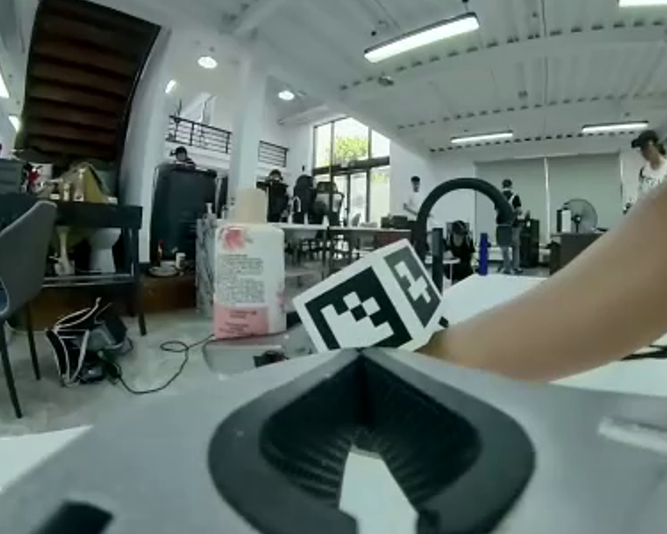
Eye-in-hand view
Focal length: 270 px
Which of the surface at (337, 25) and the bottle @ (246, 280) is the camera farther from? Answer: surface at (337, 25)
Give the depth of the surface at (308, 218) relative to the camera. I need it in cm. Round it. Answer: 372
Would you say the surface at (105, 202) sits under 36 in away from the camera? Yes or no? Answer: no
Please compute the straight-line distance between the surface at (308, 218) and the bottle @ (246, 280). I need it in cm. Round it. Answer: 357
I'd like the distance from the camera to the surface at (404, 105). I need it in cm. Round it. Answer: 388
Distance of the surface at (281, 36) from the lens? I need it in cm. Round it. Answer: 234
